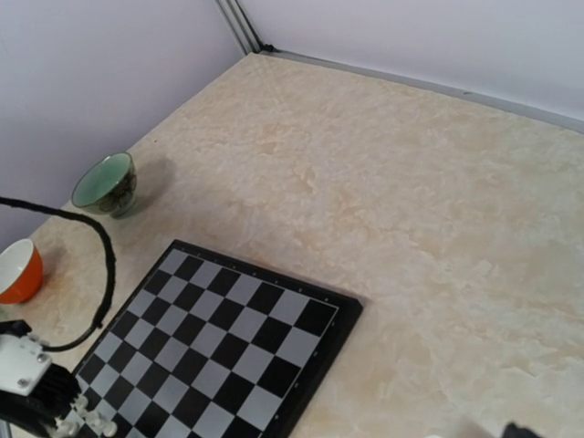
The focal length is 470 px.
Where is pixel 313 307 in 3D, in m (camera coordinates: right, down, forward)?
(0.024, 0.082, 0.428)

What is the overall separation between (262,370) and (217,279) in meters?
0.136

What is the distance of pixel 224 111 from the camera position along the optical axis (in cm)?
82.0

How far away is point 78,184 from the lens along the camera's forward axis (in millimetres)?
729

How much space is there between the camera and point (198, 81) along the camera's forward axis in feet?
3.198

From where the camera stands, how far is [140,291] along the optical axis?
1.803 feet

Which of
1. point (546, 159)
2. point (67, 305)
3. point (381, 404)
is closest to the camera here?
point (381, 404)

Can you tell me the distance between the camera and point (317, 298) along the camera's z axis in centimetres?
43.3

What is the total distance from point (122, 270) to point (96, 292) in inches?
1.93

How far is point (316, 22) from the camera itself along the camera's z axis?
2.511 ft

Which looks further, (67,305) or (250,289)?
(67,305)

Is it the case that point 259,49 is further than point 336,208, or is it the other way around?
point 259,49

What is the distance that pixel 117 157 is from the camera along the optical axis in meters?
0.737

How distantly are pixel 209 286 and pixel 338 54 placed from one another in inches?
19.32

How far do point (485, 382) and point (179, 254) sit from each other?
380mm

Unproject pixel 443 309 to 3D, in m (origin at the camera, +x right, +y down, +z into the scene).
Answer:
(0.135, 0.079, 0.389)

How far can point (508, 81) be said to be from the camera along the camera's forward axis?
0.533 meters

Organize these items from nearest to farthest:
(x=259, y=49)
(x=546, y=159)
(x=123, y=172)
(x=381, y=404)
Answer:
(x=381, y=404)
(x=546, y=159)
(x=123, y=172)
(x=259, y=49)

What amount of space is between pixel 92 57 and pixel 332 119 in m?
0.496

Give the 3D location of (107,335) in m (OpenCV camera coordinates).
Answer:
(-0.214, 0.137, 0.522)

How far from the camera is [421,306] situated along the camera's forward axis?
0.400 meters

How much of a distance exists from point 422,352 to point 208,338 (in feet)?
0.685
